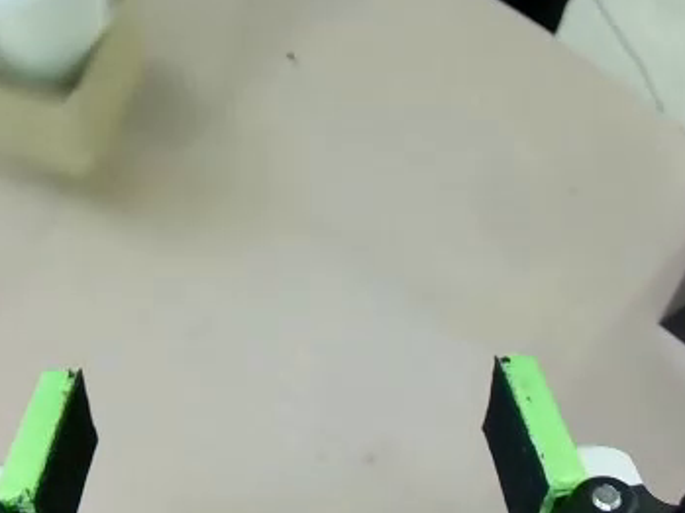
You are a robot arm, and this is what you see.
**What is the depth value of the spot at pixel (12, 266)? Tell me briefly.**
Its depth is about 437 millimeters.

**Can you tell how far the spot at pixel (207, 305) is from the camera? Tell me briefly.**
I'd say 429 millimeters.

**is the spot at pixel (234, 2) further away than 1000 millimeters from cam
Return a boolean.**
False

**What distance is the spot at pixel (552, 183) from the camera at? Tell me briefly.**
Estimated at 452 millimeters.

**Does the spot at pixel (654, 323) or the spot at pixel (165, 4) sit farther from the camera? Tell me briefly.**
The spot at pixel (165, 4) is more distant.

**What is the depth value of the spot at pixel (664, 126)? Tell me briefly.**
464 millimeters or so.

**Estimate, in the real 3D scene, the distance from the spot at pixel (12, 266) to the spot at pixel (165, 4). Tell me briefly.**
It comes to 227 millimeters.

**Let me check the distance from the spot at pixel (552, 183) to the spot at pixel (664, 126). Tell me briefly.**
I get 100 millimeters.

